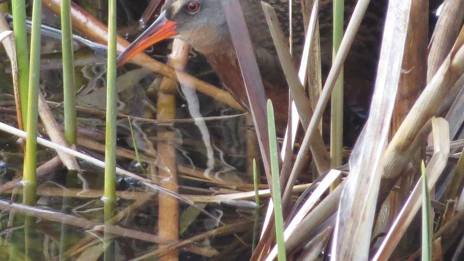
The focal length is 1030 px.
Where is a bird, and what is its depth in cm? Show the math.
Position in the image: (218, 47)
Endpoints: (147, 27), (378, 41)
Size in pixels = √((378 − 147)² + (41 − 27)²) = 231 px
Real size ≈ 13.4 cm
Distance = focal length × real size ÷ size in pixels = 1030 × 13.4 ÷ 231 = 59.7 cm
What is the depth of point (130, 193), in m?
0.54
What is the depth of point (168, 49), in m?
0.69
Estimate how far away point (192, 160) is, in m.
0.58
